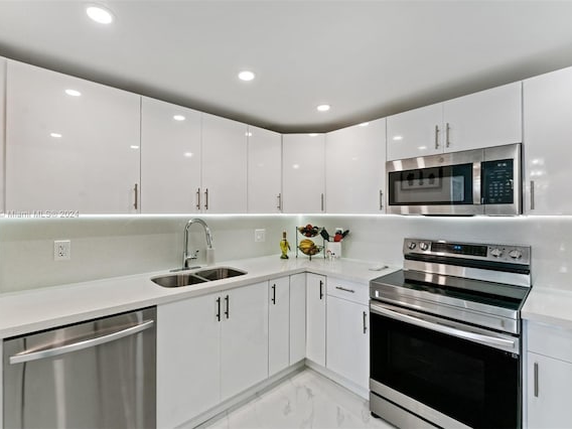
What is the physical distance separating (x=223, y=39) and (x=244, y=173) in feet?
3.92

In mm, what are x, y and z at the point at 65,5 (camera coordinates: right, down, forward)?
(-945, -894, 1157)

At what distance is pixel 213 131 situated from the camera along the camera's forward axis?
2262 millimetres

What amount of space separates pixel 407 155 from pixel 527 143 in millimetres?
684

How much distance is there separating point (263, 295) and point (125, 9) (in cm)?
188

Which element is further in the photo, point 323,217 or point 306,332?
point 323,217

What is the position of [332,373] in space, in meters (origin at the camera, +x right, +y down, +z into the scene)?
(0.38, 1.32, 2.36)

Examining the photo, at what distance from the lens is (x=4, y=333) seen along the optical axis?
3.71 ft

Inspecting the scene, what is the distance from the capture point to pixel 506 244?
1998 millimetres

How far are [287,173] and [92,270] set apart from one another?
1.82 m

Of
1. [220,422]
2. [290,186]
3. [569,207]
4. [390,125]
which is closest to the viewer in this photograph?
[569,207]

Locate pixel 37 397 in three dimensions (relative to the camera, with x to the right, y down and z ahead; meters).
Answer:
(-1.14, 0.84, 1.23)

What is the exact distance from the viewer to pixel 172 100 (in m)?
2.17

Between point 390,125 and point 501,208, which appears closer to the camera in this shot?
point 501,208

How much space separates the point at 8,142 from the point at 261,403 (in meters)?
2.29

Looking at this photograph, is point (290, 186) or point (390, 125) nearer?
point (390, 125)

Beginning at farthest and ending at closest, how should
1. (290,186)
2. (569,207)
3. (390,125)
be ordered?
(290,186) → (390,125) → (569,207)

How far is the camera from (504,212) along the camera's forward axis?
176 centimetres

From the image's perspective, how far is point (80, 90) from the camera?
160cm

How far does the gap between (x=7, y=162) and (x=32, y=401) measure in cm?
116

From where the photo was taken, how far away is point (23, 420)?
1.20m

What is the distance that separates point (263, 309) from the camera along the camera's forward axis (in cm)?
217

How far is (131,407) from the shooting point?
1.50 m
